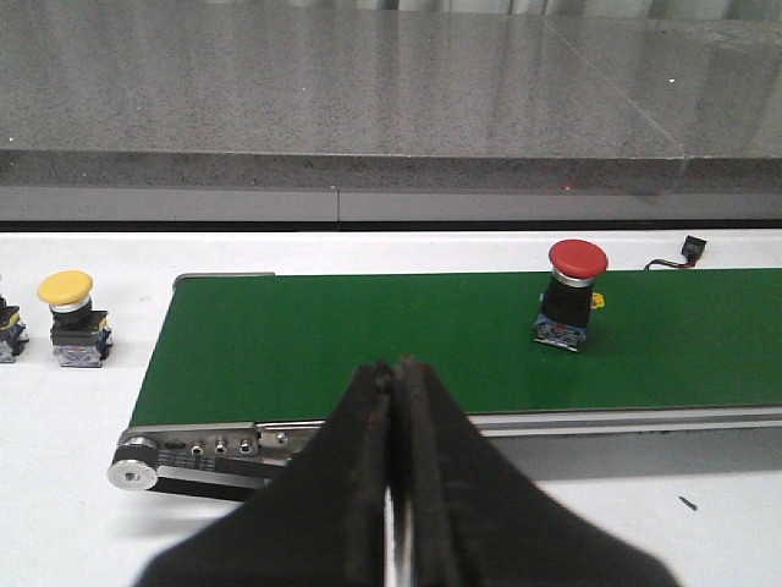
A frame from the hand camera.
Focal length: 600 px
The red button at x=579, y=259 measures 0.039 metres across.
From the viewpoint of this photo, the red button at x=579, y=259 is 0.421 metres away.
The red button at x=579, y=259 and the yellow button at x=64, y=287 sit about 0.381 metres from each other.
